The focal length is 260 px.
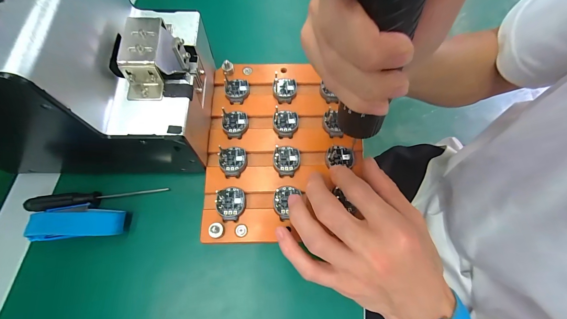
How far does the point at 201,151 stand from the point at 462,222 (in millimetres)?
299

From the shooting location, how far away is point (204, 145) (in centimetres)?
25.2

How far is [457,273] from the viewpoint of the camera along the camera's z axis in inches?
12.78

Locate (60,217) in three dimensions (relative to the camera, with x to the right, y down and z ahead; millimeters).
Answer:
(-179, 47, 211)

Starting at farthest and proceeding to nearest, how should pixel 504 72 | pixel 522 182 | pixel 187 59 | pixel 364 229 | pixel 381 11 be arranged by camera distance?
pixel 504 72
pixel 522 182
pixel 187 59
pixel 364 229
pixel 381 11

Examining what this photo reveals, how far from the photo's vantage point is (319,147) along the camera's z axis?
0.827ft

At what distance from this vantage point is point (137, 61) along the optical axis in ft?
0.590

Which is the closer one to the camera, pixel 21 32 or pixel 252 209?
pixel 21 32

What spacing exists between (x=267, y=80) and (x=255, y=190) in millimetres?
121

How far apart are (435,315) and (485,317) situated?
0.156 meters

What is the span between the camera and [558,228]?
0.205 m

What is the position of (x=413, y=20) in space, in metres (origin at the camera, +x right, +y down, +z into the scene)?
(0.064, -0.069, 0.129)

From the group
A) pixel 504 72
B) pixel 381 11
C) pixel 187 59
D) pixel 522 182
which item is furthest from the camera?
pixel 504 72

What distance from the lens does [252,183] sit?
238 mm

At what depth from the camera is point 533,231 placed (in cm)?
22.4

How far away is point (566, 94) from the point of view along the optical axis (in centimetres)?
20.8

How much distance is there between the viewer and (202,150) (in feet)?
0.820

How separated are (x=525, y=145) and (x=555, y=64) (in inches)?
3.02

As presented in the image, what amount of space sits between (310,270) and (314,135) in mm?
125

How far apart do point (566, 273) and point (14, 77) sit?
0.364 meters

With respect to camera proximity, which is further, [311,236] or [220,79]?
[220,79]

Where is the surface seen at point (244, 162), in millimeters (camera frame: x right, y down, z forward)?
(-36, 3, 241)

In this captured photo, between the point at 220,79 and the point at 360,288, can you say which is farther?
the point at 220,79
